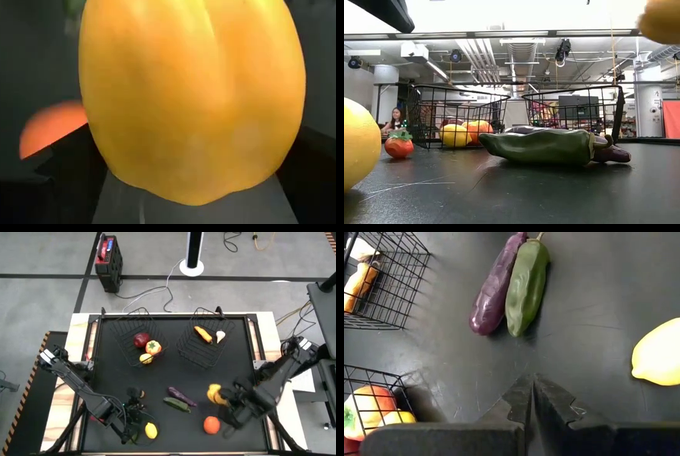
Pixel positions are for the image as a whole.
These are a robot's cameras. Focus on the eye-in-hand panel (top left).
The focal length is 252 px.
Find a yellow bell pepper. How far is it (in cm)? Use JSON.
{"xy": [191, 70], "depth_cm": 6.6}
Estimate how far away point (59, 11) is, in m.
0.279
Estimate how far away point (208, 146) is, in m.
0.072
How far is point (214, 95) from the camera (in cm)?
6.8
